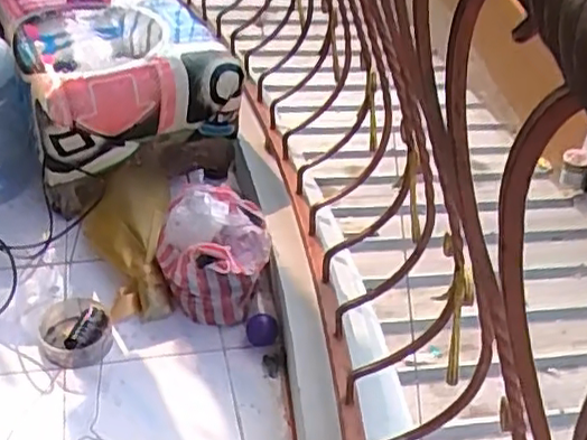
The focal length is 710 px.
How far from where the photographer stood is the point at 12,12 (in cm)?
163.4

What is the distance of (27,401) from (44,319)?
167 millimetres

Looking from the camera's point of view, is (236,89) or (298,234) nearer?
(298,234)

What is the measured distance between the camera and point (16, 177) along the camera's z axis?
1.570 meters

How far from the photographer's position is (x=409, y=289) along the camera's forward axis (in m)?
2.870

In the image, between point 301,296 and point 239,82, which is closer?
point 301,296

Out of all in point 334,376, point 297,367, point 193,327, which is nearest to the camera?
point 334,376

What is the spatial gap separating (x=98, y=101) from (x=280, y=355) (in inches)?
26.22

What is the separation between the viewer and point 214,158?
5.681 ft

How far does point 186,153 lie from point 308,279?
0.508 m

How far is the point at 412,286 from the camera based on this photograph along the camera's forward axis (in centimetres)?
291.8

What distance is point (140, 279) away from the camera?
139.2 cm

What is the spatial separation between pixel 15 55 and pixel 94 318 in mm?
647

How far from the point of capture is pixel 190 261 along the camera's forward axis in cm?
130.9

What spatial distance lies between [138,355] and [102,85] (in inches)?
22.71

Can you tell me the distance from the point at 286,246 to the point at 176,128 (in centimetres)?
44.9

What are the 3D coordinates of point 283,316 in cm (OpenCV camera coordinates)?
(-1.8, 18.0, 133.2)

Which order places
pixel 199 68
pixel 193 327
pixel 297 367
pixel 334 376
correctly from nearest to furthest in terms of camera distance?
pixel 334 376, pixel 297 367, pixel 193 327, pixel 199 68

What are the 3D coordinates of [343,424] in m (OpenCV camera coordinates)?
(0.070, 0.290, 1.009)

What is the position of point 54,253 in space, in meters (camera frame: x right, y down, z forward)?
(-0.534, 0.074, 1.546)

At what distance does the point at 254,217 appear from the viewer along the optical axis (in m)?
1.384

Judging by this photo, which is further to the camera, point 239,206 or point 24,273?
point 24,273

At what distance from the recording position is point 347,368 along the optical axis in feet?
3.489
